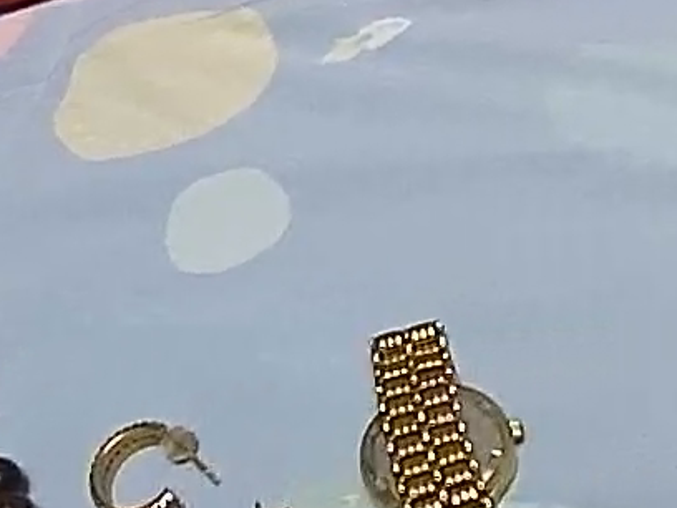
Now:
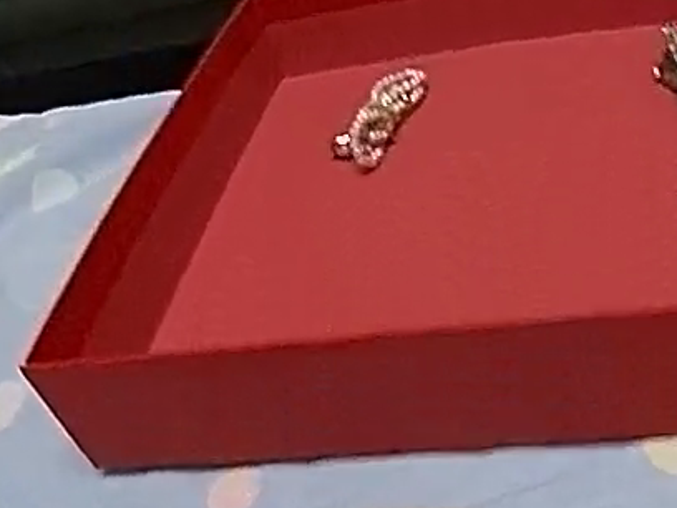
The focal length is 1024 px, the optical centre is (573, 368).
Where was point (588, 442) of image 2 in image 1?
out of view
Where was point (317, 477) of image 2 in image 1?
[91, 2]
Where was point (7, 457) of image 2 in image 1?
out of view
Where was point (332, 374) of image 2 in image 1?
out of view
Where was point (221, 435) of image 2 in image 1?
out of view
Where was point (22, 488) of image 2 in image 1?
out of view
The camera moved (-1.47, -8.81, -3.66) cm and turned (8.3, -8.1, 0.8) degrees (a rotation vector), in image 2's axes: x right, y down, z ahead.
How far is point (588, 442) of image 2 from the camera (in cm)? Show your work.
In image 1: out of view, so can't triangulate
Depth ≈ 28.0 cm
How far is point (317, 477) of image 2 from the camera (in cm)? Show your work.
In image 1: (91, 2)
Lens distortion: too large to triangulate
Depth ≈ 29.0 cm
